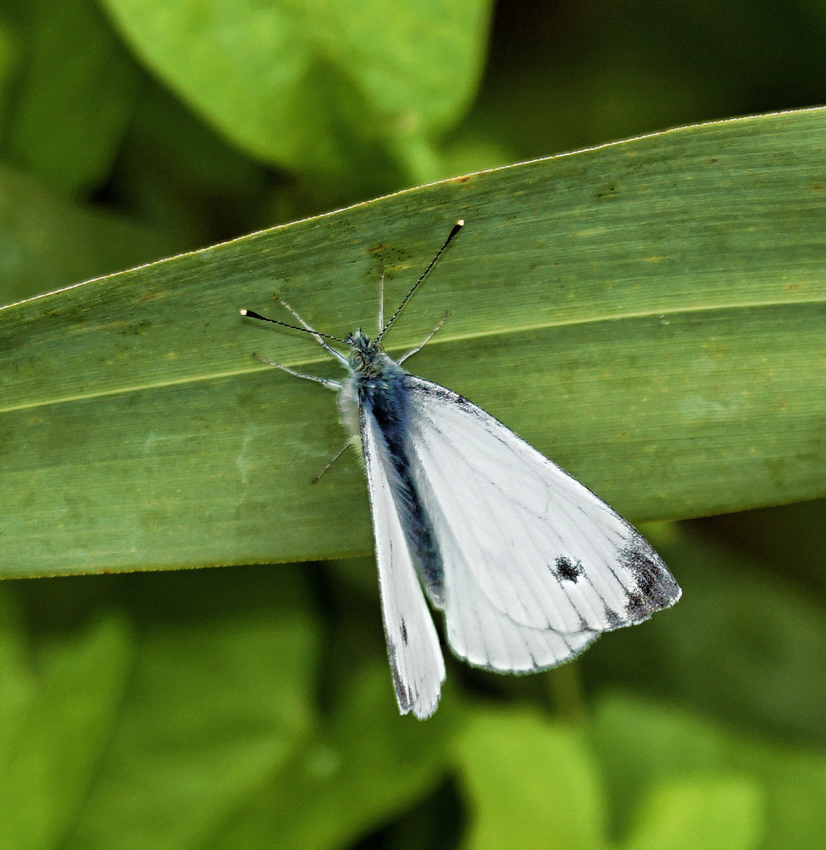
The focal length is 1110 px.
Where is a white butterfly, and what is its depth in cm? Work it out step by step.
Position in the image: (478, 530)
Opposite edges: (282, 303), (577, 652)
Size in the image = √((577 − 282)² + (652 − 303)²) = 457 px
Real size ≈ 3.1 cm
Distance from the camera = focal length × real size / size in the image = 1110 × 3.1 / 457 = 7.5 cm
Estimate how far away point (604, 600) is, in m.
0.071
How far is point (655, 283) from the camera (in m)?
0.072
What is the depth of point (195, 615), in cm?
9.6
